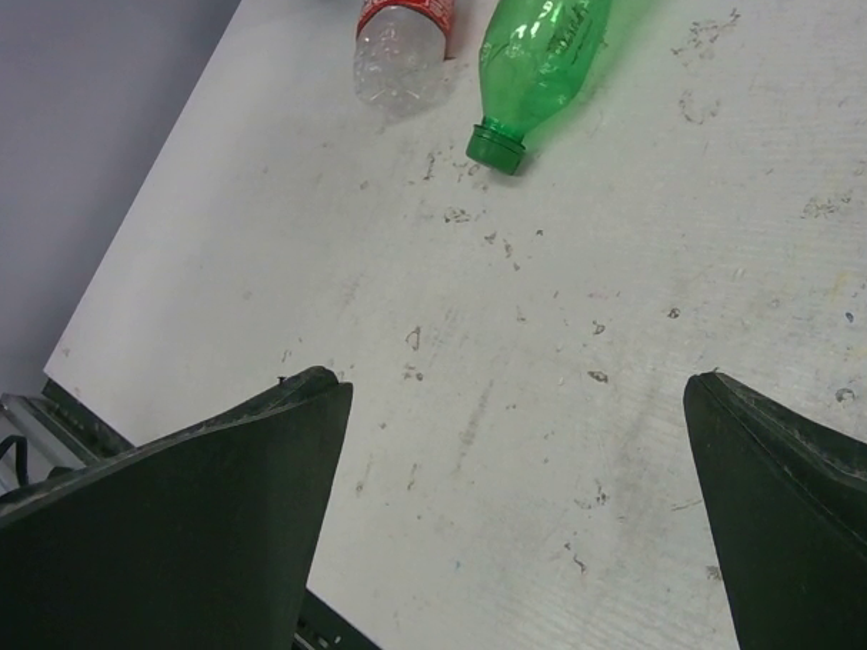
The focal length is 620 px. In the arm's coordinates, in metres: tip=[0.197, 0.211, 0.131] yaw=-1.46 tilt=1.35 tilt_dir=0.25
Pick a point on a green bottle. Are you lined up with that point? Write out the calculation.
Green bottle: pixel (546, 29)
Spot straight below the gripper: (690, 469)
Gap right in the picture ≈ -0.036 m
Gap up in the picture ≈ 0.224 m
Picture right, in the arm's axes = (cos(yaw), sin(yaw)) = (cos(-1.46), sin(-1.46)) = (0.111, -0.994)
Picture up, in the arm's axes = (-sin(yaw), cos(yaw)) = (0.994, 0.111)
Move = gap right × picture right + gap up × picture up = -0.036 × (0.111, -0.994) + 0.224 × (0.994, 0.111) = (0.219, 0.061) m
New position = tip + move = (0.197, 0.211) + (0.219, 0.061) = (0.416, 0.272) m
Distance to move = √(0.219² + 0.061²) = 0.227 m
Lined up (within 0.02 m)? 0.227 ≥ 0.02, so no
